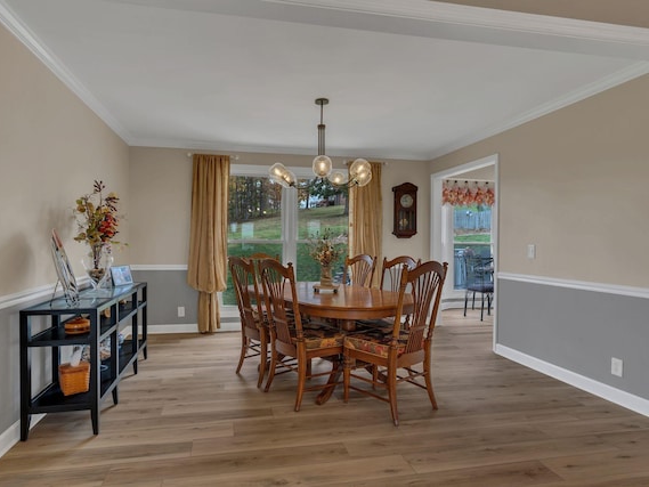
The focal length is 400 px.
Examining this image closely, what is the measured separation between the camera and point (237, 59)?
271cm

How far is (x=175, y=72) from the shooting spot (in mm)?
2917

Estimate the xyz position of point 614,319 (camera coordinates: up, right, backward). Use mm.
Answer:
(-575, 2180, -3053)

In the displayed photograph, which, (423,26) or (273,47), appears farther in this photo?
(273,47)

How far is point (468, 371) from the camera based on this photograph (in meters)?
3.70

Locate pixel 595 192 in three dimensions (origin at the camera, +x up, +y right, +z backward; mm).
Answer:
(405, 2138, -3195)

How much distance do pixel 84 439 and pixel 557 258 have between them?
381cm

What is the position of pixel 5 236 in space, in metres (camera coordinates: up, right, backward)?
(0.04, -1.75, -2.19)

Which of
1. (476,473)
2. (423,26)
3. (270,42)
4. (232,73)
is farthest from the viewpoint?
(232,73)

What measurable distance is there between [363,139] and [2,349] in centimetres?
389

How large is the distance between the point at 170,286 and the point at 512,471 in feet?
13.5

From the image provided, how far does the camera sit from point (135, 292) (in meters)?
3.34

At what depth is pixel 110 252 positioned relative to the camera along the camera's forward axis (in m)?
3.09

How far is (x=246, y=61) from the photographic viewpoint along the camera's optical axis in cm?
273

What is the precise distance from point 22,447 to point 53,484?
20.0 inches

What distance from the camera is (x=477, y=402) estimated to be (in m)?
3.01

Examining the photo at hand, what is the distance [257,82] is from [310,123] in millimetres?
1123

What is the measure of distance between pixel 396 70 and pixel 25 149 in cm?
244

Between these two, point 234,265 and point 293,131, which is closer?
point 234,265

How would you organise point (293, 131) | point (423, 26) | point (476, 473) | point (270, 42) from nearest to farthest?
1. point (423, 26)
2. point (476, 473)
3. point (270, 42)
4. point (293, 131)

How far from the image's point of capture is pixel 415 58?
2.70m

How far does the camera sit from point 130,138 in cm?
474

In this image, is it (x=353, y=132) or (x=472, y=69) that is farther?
(x=353, y=132)
